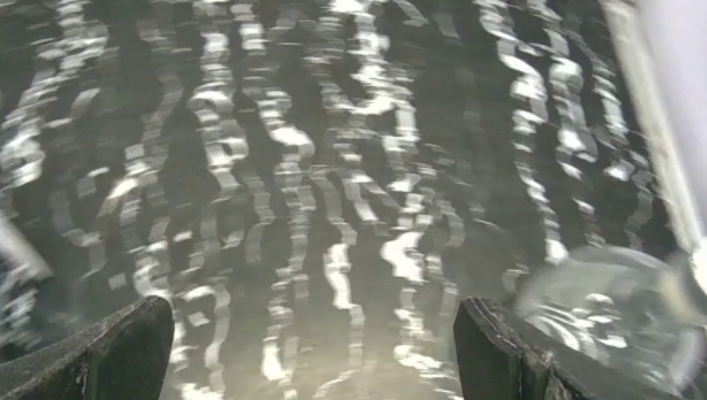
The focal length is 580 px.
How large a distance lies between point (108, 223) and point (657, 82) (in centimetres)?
50.6

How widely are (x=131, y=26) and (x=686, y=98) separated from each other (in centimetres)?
51.6

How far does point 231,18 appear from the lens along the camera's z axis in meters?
0.55

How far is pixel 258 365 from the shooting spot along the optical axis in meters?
0.42

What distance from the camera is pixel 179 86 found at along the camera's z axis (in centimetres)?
51.4

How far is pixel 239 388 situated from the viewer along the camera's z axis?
16.29 inches

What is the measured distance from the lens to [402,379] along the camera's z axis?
426 millimetres

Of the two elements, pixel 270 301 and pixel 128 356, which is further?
pixel 270 301

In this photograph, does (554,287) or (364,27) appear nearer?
(554,287)

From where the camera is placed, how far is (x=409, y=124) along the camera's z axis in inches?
20.35

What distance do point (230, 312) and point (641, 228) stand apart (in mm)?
347

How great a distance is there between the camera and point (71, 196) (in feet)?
1.52

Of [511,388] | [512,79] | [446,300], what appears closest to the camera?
[511,388]

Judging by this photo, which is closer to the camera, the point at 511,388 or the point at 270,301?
the point at 511,388

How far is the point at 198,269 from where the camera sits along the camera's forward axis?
0.45 metres

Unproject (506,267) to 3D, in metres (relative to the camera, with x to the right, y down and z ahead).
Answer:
(0.123, 0.055, 0.469)

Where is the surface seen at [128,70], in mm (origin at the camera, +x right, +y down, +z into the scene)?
(-198, -113, 517)

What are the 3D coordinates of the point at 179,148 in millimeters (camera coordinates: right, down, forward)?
(-146, -43, 490)

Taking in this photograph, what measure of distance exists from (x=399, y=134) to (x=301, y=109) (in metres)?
0.09

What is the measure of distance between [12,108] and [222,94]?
0.577 ft

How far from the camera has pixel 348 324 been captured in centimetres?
44.0

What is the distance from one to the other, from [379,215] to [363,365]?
123 millimetres

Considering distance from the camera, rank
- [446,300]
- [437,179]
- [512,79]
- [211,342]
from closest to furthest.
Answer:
[211,342] → [446,300] → [437,179] → [512,79]
